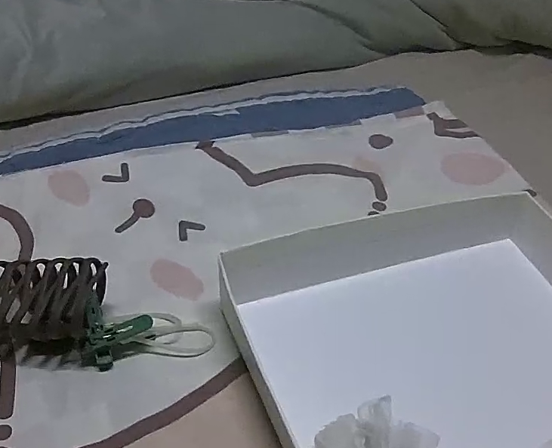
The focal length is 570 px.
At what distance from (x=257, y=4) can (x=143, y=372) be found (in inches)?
19.90

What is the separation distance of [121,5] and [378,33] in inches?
13.52

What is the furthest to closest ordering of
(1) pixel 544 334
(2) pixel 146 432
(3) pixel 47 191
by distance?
(3) pixel 47 191 → (1) pixel 544 334 → (2) pixel 146 432

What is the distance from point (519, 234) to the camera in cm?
45.4

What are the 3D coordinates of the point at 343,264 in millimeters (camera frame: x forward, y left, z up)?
(410, -50, -29)

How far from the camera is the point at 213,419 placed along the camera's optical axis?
0.32 metres

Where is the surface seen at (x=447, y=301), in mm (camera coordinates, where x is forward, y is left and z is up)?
(405, -128, -55)

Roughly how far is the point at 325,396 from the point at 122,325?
0.446 feet

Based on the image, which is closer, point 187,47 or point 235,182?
point 235,182

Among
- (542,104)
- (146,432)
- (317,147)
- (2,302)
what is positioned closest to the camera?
(146,432)

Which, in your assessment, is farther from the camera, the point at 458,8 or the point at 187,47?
the point at 458,8

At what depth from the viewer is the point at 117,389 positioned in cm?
33.4

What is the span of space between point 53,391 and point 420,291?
27.0cm

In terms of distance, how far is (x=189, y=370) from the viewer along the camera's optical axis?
34.7 centimetres

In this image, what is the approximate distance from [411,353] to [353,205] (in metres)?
0.16

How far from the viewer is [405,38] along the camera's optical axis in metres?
0.77

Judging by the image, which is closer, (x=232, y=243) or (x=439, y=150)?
(x=232, y=243)

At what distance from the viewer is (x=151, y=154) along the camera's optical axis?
0.49 metres

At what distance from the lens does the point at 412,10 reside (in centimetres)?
75.4

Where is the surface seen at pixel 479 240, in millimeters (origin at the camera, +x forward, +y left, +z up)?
(453, -170, -9)

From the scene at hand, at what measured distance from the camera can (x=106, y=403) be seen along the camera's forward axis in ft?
1.07

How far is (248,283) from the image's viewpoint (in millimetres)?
384

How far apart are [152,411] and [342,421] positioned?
11.6cm
